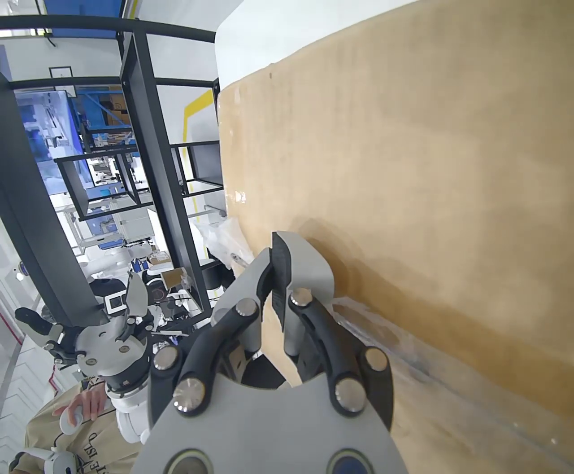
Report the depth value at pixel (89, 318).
66.8 cm

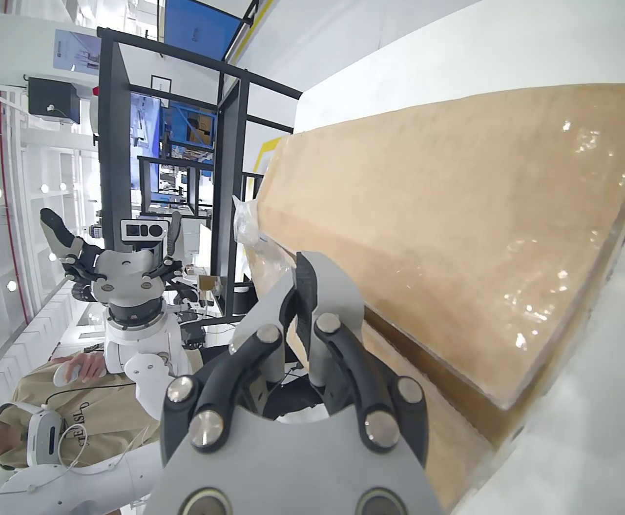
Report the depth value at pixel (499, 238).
9.4 cm

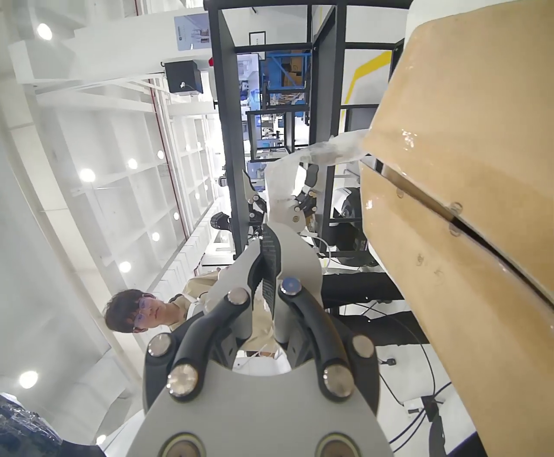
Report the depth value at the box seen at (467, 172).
12.5 cm

